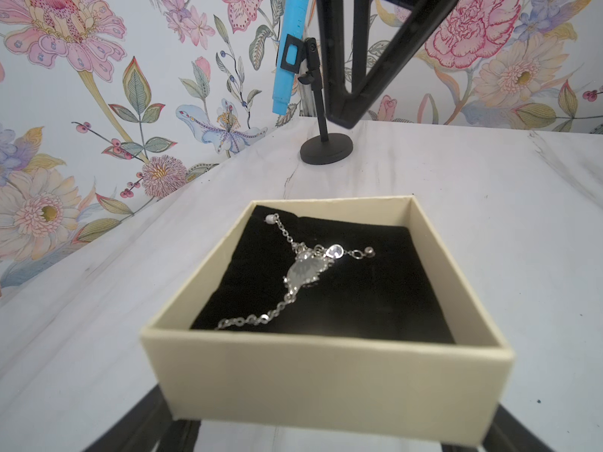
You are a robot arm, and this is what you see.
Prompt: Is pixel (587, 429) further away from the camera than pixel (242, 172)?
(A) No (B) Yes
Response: A

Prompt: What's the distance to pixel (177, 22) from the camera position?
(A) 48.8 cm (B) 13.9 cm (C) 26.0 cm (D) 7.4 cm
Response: A

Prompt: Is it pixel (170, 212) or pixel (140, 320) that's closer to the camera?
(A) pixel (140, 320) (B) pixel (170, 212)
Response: A

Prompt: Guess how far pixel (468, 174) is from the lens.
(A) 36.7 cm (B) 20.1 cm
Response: A

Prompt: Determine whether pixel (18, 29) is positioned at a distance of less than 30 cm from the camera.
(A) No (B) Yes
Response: A

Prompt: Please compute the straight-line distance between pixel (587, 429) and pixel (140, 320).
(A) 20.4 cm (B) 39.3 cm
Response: B

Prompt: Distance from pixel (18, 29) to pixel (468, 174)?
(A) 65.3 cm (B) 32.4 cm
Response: A

